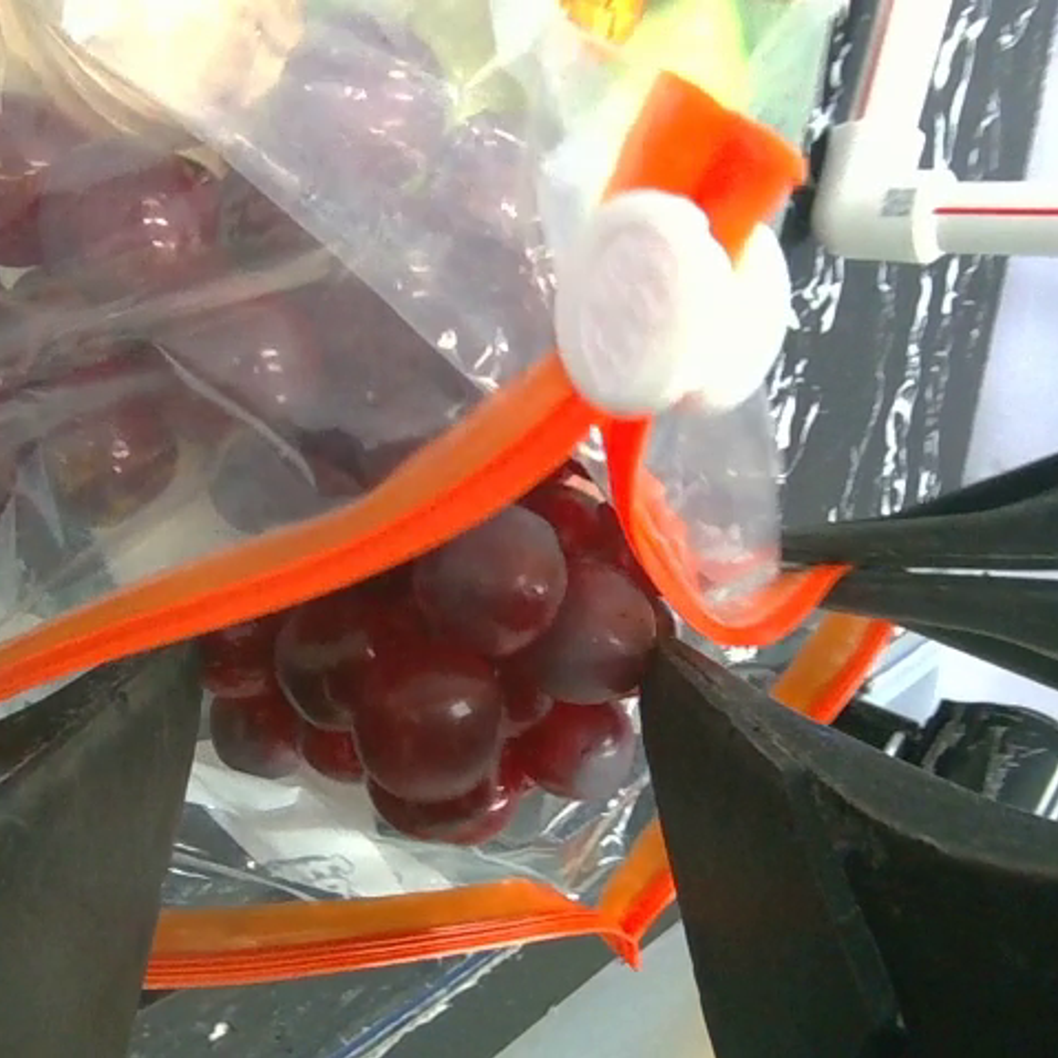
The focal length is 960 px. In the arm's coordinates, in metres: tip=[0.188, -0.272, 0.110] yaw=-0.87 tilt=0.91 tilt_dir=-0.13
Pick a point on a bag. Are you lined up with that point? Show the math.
Bag: at (197, 407)
Spot straight below the gripper: (415, 652)
Error right in the image ≈ -0.031 m
Error up in the image ≈ 0.041 m
Image right, in the arm's axes = (cos(yaw), sin(yaw)) = (cos(-0.87), sin(-0.87)) = (0.645, -0.764)
Image up, in the arm's axes = (-sin(yaw), cos(yaw)) = (0.764, 0.645)
Move = error right * image right + error up * image up = -0.031 * (0.645, -0.764) + 0.041 * (0.764, 0.645) = (0.011, 0.050) m
Target = tip + move = (0.188, -0.272) + (0.011, 0.050) = (0.199, -0.222) m
Distance to move = sqrt(0.011^2 + 0.050^2) = 0.051 m
Lined up (within 0.02 m)? 0.051 >= 0.02, so no
